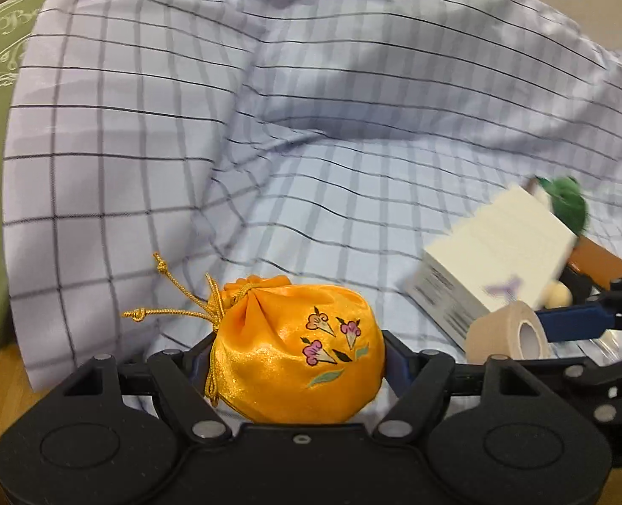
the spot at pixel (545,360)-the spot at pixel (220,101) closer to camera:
The spot at pixel (545,360)
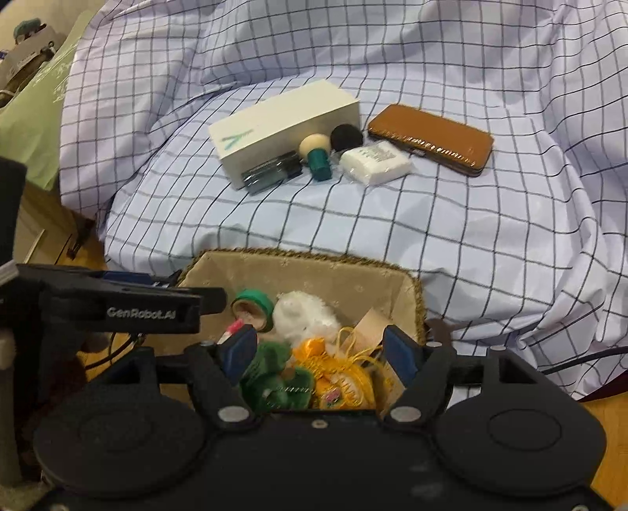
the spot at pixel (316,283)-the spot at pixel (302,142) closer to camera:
The spot at pixel (316,283)
